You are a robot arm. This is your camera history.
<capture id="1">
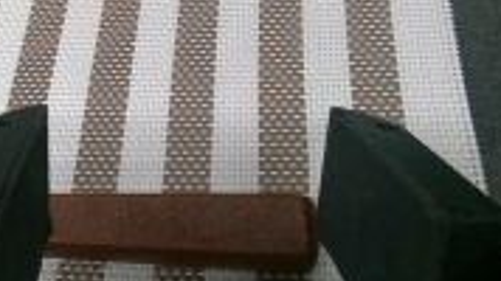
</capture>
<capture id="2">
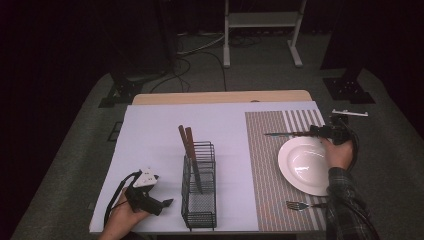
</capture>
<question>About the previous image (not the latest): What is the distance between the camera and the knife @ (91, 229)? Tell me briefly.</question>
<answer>Somewhere near 12 cm.</answer>
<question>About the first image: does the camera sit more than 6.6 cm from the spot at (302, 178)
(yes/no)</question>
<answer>Yes.</answer>
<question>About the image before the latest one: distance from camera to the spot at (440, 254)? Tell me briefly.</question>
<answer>Roughly 8 cm from the viewpoint.</answer>
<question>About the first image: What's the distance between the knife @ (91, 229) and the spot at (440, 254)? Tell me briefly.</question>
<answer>Best guess: 7 cm.</answer>
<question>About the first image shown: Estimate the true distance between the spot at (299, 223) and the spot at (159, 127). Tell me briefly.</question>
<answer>approx 6 cm</answer>
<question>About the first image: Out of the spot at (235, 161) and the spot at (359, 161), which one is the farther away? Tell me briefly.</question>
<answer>the spot at (235, 161)</answer>
